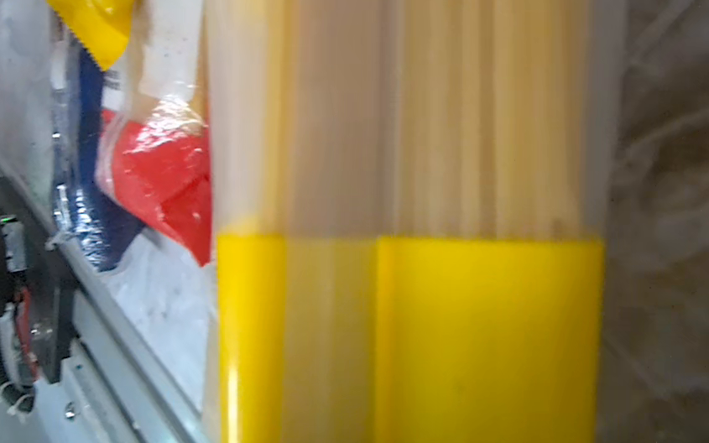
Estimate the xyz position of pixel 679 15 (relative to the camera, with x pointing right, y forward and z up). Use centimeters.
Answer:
(5.9, 9.3, 3.4)

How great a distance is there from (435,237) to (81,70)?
0.795ft

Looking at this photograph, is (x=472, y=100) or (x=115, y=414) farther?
(x=115, y=414)

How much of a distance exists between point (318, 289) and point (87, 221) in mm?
228

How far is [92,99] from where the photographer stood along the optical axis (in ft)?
0.827

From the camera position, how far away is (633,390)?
111mm

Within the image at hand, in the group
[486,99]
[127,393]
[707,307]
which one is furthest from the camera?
[127,393]

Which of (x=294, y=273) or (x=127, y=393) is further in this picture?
(x=127, y=393)

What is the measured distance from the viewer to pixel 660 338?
0.346 feet

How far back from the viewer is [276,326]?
6.2 cm

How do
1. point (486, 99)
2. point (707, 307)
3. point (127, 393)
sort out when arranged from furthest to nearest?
point (127, 393) > point (707, 307) > point (486, 99)

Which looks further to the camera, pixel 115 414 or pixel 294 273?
pixel 115 414

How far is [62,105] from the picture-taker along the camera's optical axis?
271 mm

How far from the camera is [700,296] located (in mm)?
99

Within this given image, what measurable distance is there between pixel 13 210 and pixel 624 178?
1.507 feet

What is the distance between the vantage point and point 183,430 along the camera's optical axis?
0.888 ft

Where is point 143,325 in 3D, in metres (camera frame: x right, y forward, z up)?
(-0.099, 0.296, -0.044)

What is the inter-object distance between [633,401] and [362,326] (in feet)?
0.250

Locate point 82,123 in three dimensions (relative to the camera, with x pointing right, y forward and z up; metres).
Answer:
(-0.118, 0.256, 0.042)

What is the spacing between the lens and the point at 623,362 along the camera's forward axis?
112 mm

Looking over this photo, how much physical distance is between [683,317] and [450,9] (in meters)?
0.076

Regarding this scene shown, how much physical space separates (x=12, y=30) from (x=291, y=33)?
512mm

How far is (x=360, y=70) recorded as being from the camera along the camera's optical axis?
0.060 meters
